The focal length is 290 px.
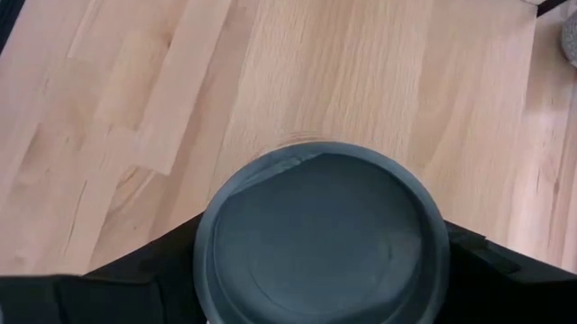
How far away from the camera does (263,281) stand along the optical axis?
0.071 m

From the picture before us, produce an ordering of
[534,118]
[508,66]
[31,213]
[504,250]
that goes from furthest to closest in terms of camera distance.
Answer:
[534,118] → [31,213] → [508,66] → [504,250]

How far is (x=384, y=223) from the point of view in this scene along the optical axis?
0.242ft

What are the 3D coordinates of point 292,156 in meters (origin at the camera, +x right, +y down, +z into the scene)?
(0.002, -0.002, 0.069)

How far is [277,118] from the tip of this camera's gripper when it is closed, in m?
0.082

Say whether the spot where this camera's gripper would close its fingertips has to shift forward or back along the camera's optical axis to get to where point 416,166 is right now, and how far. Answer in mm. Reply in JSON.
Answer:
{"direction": "forward", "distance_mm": 77}

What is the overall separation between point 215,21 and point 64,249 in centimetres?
28.3

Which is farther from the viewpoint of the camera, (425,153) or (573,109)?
(573,109)

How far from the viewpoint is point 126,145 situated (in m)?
0.299

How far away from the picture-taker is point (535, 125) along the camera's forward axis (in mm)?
379

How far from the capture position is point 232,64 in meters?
0.324

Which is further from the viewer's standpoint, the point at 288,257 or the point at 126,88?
the point at 126,88

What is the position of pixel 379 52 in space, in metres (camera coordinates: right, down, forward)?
(0.061, -0.073, 0.190)

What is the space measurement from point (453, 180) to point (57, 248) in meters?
0.350

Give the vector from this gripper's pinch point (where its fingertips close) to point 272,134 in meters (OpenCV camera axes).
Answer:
(-0.018, -0.036, 0.064)

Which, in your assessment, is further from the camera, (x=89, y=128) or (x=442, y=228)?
(x=89, y=128)

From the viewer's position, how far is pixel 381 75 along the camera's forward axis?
0.189 meters

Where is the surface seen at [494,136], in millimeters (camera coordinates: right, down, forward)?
(143, -19, 197)

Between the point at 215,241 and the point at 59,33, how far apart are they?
1.153ft

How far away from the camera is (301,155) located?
70mm

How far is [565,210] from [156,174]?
50.3cm

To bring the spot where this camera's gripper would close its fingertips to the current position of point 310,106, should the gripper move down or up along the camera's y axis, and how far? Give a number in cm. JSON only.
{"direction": "up", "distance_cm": 5.4}

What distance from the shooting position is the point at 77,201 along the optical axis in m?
0.286

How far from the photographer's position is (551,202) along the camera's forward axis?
1.219 ft

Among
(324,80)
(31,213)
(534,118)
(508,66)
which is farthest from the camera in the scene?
(534,118)

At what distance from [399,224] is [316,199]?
23 millimetres

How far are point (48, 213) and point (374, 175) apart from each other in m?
0.331
